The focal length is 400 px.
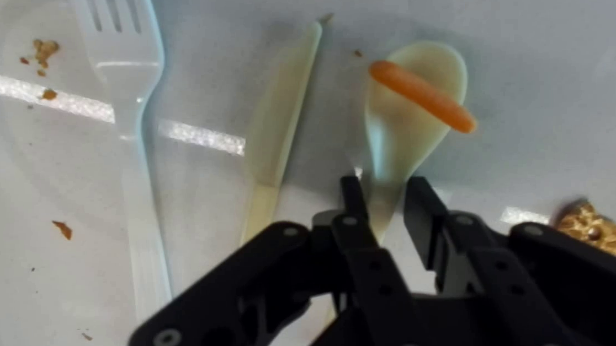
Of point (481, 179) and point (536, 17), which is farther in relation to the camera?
point (481, 179)

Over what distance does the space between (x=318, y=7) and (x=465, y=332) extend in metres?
0.11

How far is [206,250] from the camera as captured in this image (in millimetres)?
179

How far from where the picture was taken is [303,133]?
0.16m

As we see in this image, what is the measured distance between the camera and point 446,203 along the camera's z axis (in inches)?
6.83

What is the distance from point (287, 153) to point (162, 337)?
93mm

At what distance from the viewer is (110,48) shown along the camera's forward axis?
0.466 ft

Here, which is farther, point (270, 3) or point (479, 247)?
point (270, 3)

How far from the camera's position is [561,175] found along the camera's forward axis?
0.17m

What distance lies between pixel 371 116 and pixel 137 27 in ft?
0.29

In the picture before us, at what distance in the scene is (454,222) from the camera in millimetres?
127

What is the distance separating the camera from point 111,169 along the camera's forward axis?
0.16 m

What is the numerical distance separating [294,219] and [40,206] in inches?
4.17

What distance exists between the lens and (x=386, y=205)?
16.9 cm

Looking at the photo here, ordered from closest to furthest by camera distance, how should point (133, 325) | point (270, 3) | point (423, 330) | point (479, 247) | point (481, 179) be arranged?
point (423, 330) → point (479, 247) → point (270, 3) → point (481, 179) → point (133, 325)

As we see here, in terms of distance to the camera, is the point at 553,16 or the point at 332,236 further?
the point at 553,16

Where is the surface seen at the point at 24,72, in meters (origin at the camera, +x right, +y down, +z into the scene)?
(-0.105, -0.037, 0.149)

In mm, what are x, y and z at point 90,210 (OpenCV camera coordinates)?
(-91, 16, 170)

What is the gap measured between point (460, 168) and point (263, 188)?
8.2 centimetres

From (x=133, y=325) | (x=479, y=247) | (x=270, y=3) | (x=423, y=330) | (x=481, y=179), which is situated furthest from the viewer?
(x=133, y=325)

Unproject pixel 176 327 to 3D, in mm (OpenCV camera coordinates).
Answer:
(-27, 32, 84)

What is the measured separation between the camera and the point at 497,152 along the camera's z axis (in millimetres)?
165

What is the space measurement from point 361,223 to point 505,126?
7.9cm
